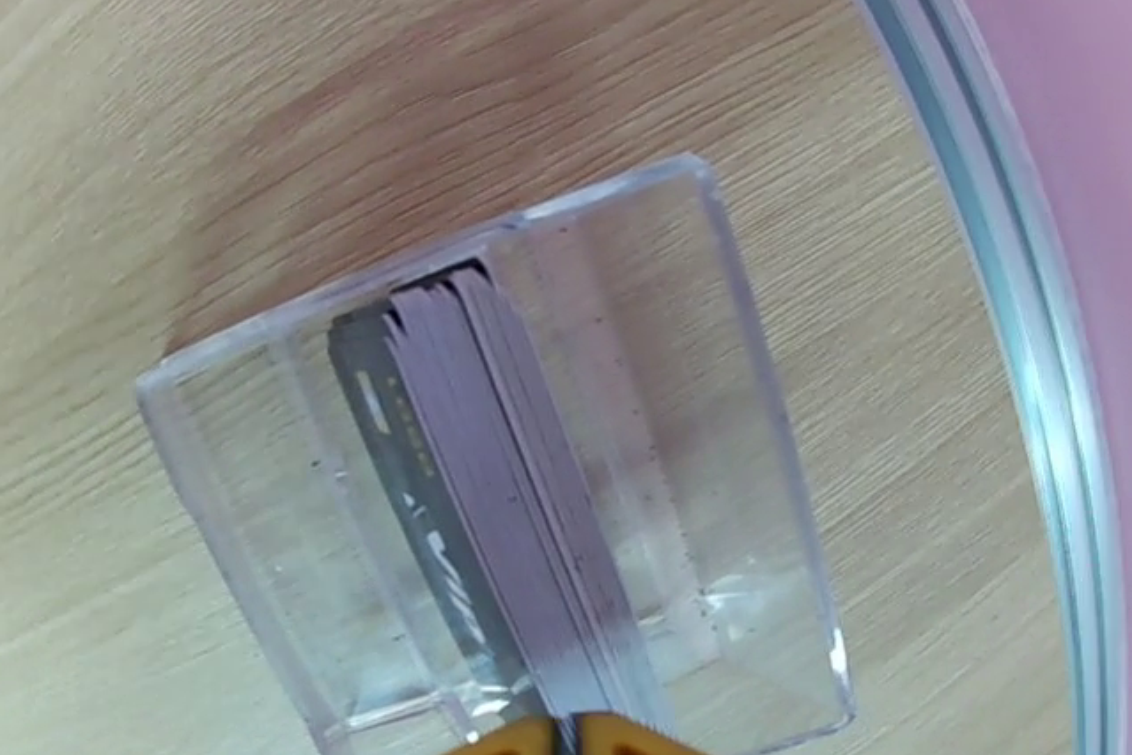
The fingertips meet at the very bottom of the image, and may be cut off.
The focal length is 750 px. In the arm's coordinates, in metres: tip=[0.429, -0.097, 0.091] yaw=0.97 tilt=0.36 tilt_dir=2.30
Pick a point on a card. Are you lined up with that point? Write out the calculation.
Card: pixel (537, 525)
Going straight down, the gripper lands at: (534, 538)
Offset right in the image ≈ -0.004 m
Offset up in the image ≈ 0.027 m
Image right, in the arm's axes = (cos(yaw), sin(yaw)) = (cos(0.97), sin(0.97)) = (0.565, 0.825)
Image up, in the arm's axes = (-sin(yaw), cos(yaw)) = (-0.825, 0.565)
Move = offset right · image right + offset up · image up = -0.004 · (0.565, 0.825) + 0.027 · (-0.825, 0.565) = (-0.025, 0.012) m
New position = tip + move = (0.429, -0.097) + (-0.025, 0.012) = (0.404, -0.085) m
Distance to move = √((-0.025)² + 0.012²) = 0.028 m
Lined up (within 0.02 m)? 0.028 ≥ 0.02, so no
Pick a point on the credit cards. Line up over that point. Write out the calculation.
Credit cards: pixel (482, 472)
Going straight down, the gripper lands at: (534, 538)
Offset right in the image ≈ -0.011 m
Offset up in the image ≈ 0.035 m
Image right, in the arm's axes = (cos(yaw), sin(yaw)) = (cos(0.97), sin(0.97)) = (0.565, 0.825)
Image up, in the arm's axes = (-sin(yaw), cos(yaw)) = (-0.825, 0.565)
Move = offset right · image right + offset up · image up = -0.011 · (0.565, 0.825) + 0.035 · (-0.825, 0.565) = (-0.035, 0.011) m
New position = tip + move = (0.429, -0.097) + (-0.035, 0.011) = (0.394, -0.086) m
Distance to move = √((-0.035)² + 0.011²) = 0.037 m
Lined up to begin with (within 0.02 m)? 0.037 ≥ 0.02, so no
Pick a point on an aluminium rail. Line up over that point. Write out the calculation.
Aluminium rail: pixel (1015, 243)
Going straight down, the gripper lands at: (534, 538)
Offset right in the image ≈ 0.170 m
Offset up in the image ≈ 0.076 m
Image right, in the arm's axes = (cos(yaw), sin(yaw)) = (cos(0.97), sin(0.97)) = (0.565, 0.825)
Image up, in the arm's axes = (-sin(yaw), cos(yaw)) = (-0.825, 0.565)
Move = offset right · image right + offset up · image up = 0.170 · (0.565, 0.825) + 0.076 · (-0.825, 0.565) = (0.033, 0.183) m
New position = tip + move = (0.429, -0.097) + (0.033, 0.183) = (0.462, 0.086) m
Distance to move = √(0.033² + 0.183²) = 0.186 m
Lined up to begin with (within 0.02 m)? 0.186 ≥ 0.02, so no
